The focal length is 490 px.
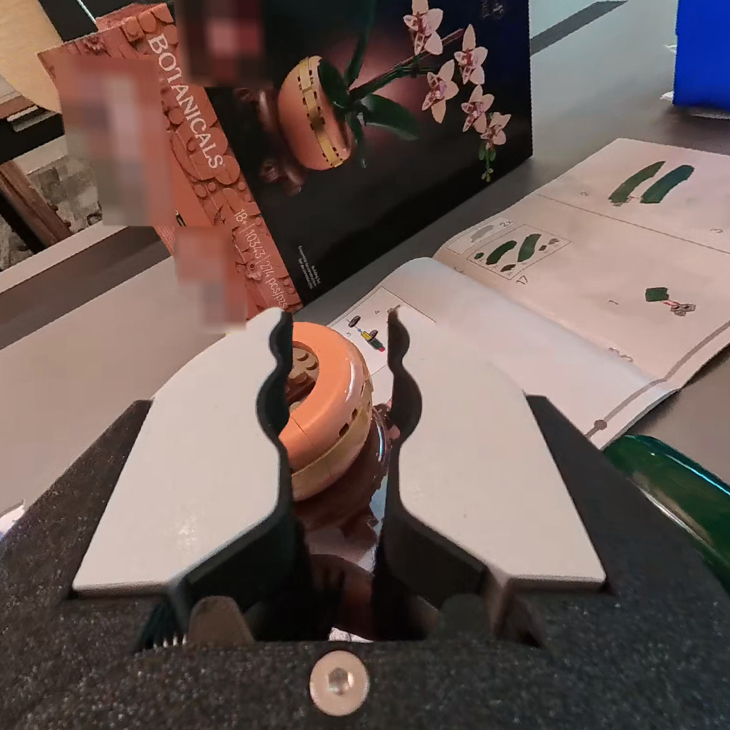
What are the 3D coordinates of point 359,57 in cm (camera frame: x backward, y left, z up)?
(-27.9, 0.4, 18.2)

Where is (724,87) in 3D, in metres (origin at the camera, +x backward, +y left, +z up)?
(-0.350, -0.254, 0.197)

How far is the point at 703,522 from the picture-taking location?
0.583 ft

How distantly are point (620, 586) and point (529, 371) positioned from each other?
7.70 inches

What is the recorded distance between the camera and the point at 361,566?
203 millimetres

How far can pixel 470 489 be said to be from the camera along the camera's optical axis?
0.077m

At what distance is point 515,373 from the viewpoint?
25.4 cm

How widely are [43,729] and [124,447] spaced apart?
4.3 cm

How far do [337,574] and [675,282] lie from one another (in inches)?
9.23

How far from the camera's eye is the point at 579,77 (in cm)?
49.8

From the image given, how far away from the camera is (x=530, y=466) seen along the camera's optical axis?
81mm

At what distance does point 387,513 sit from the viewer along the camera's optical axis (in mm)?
79

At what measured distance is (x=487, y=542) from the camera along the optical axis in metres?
0.069

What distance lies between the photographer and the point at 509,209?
36.3 cm

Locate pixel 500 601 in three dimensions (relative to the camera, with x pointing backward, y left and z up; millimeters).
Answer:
(-65, -17, -30)
